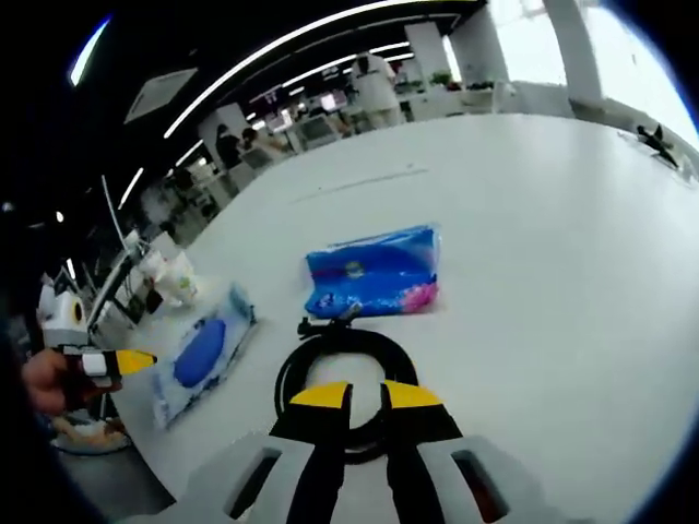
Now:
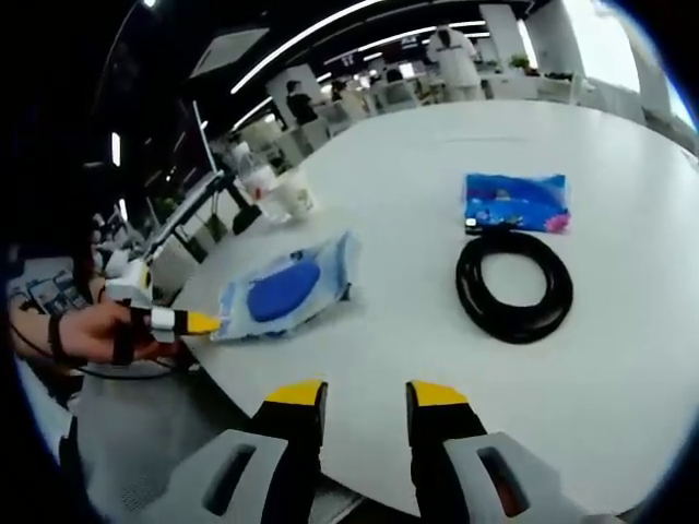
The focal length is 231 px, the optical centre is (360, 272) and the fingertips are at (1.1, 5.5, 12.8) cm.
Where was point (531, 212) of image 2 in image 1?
[386, 288]
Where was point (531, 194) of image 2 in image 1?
[390, 262]
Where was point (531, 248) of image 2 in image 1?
[371, 347]
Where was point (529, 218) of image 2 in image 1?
[381, 299]
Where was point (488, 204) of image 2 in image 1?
[334, 285]
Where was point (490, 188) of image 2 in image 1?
[338, 264]
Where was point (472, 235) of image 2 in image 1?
[303, 336]
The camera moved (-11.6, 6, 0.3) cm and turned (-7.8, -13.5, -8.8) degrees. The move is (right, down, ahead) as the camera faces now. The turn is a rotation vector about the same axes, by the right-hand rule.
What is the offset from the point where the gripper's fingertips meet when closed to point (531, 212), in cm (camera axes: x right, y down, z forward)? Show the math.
Match in image 1: (386, 288)
Lens distortion: too large to triangulate
Estimated depth ≈ 19.8 cm
Right of the camera ≈ 18.8 cm
Down from the camera ≈ -6.6 cm
From the fingertips = (right, down, depth) - fingertips = (18.8, -6.6, 19.8) - (1.1, 5.5, 12.8) = (17.7, -12.1, 7.0) cm
Would closing now pinch that exact spot? no
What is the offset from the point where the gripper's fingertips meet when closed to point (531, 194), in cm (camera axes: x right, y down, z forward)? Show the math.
Match in image 1: (390, 262)
Lens distortion: too large to triangulate
Estimated depth ≈ 20.3 cm
Right of the camera ≈ 19.8 cm
Down from the camera ≈ -9.0 cm
From the fingertips = (right, down, depth) - fingertips = (19.8, -9.0, 20.3) - (1.1, 5.5, 12.8) = (18.7, -14.5, 7.5) cm
Would closing now pinch that exact spot? no
